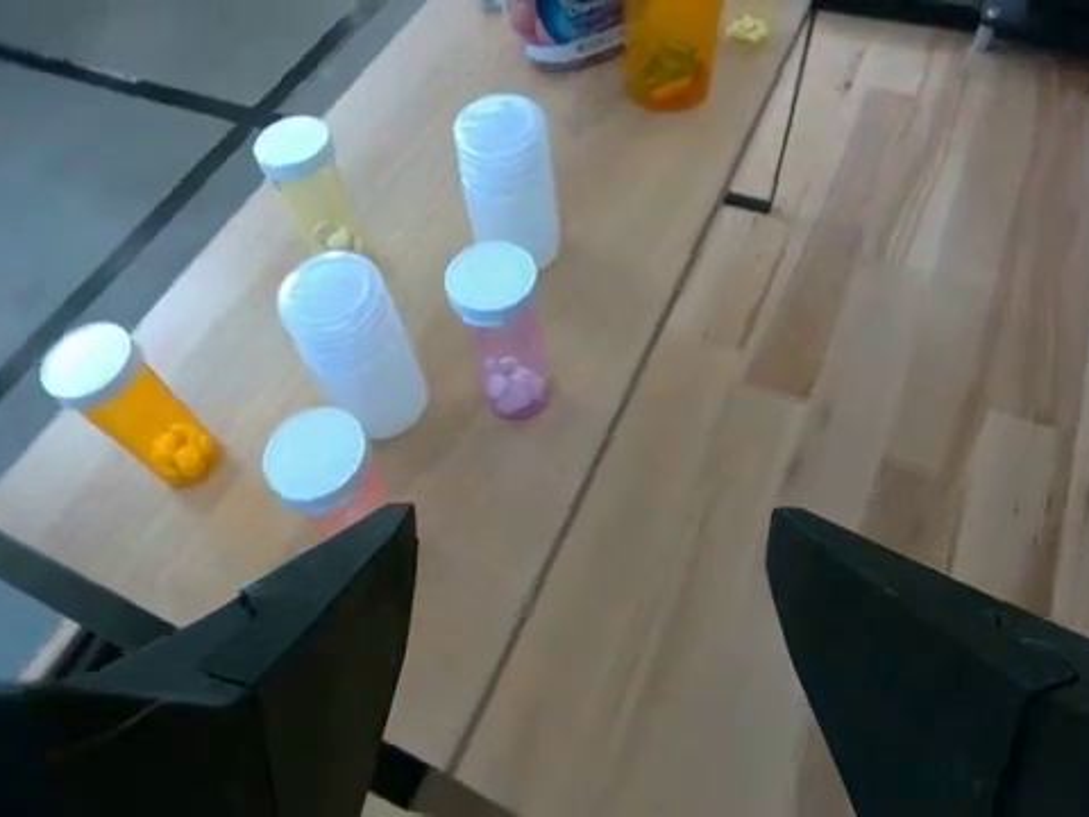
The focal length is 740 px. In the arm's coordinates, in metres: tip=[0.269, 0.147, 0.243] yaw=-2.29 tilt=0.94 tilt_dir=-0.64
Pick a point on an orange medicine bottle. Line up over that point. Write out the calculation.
Orange medicine bottle: at (98, 377)
Going straight down, the gripper lands at: (631, 780)
Error right in the picture ≈ -0.143 m
Error up in the picture ≈ 0.080 m
Picture right, in the arm's axes = (cos(yaw), sin(yaw)) = (cos(-2.29), sin(-2.29)) = (-0.659, -0.752)
Picture up, in the arm's axes = (-sin(yaw), cos(yaw)) = (0.752, -0.659)
Move = error right * picture right + error up * picture up = -0.143 * (-0.659, -0.752) + 0.080 * (0.752, -0.659) = (0.154, 0.055) m
Target = tip + move = (0.269, 0.147) + (0.154, 0.055) = (0.423, 0.202) m
Distance to move = sqrt(0.154^2 + 0.055^2) = 0.164 m
Lined up before moving (within 0.02 m)? 0.164 >= 0.02, so no
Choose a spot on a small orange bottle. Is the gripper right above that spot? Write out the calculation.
Small orange bottle: at (663, 48)
Going straight down, the gripper lands at: (631, 780)
Error right in the picture ≈ 0.035 m
Error up in the picture ≈ 0.258 m
Picture right, in the arm's axes = (cos(yaw), sin(yaw)) = (cos(-2.29), sin(-2.29)) = (-0.659, -0.752)
Picture up, in the arm's axes = (-sin(yaw), cos(yaw)) = (0.752, -0.659)
Move = error right * picture right + error up * picture up = 0.035 * (-0.659, -0.752) + 0.258 * (0.752, -0.659) = (0.171, -0.196) m
Target = tip + move = (0.269, 0.147) + (0.171, -0.196) = (0.440, -0.049) m
Distance to move = sqrt(0.171^2 + (-0.196)^2) = 0.260 m
Lined up (within 0.02 m)? 0.260 >= 0.02, so no
